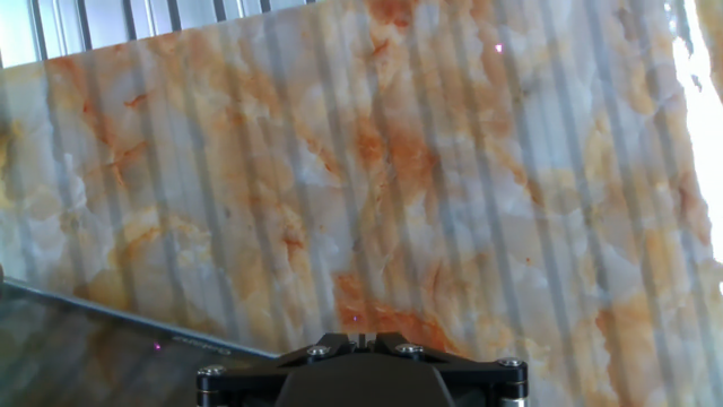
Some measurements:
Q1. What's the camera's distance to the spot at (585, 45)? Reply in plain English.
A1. The spot at (585, 45) appears at a camera distance of 456 mm.

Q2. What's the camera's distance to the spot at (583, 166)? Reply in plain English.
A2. The spot at (583, 166) appears at a camera distance of 452 mm.

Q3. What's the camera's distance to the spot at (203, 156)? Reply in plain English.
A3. The spot at (203, 156) appears at a camera distance of 450 mm.

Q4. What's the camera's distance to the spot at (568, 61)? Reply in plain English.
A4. The spot at (568, 61) appears at a camera distance of 455 mm.

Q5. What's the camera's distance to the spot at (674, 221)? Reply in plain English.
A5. The spot at (674, 221) appears at a camera distance of 452 mm.

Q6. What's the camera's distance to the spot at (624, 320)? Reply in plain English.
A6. The spot at (624, 320) appears at a camera distance of 449 mm.

